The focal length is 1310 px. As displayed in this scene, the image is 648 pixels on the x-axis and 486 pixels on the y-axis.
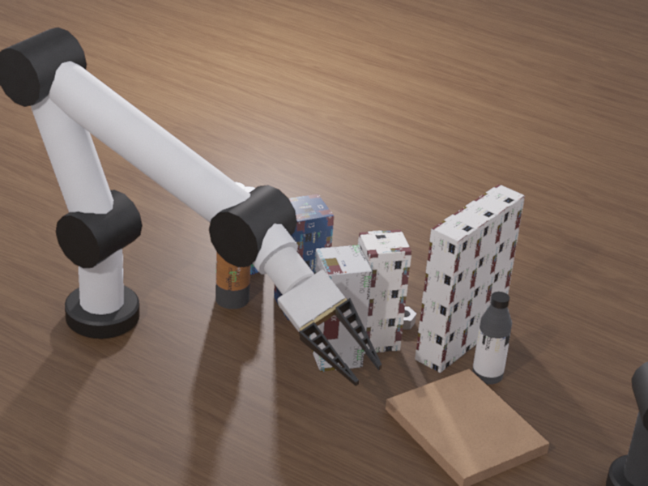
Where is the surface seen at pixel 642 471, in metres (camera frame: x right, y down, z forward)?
(0.465, 0.333, 1.913)

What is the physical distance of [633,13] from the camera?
352.8 cm

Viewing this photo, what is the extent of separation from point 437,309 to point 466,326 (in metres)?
0.09

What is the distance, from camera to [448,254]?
6.771 feet

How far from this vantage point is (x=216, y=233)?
2.04 m

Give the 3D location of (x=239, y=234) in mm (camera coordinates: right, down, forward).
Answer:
(-130, -13, 2008)

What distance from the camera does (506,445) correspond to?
2.01 metres

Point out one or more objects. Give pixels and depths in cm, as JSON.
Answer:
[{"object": "box", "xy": [466, 428], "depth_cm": 203.7}]

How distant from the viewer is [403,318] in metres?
2.27

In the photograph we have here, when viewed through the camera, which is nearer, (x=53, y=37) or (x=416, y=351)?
(x=53, y=37)

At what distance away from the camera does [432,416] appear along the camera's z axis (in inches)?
80.89

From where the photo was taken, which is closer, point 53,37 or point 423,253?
point 53,37

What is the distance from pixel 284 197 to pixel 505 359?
0.45 metres

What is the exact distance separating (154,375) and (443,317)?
47.9 centimetres

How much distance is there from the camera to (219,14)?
3.35 metres

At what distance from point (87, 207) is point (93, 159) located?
79 mm

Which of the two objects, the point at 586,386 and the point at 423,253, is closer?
the point at 586,386

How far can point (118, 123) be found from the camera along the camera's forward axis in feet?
6.64
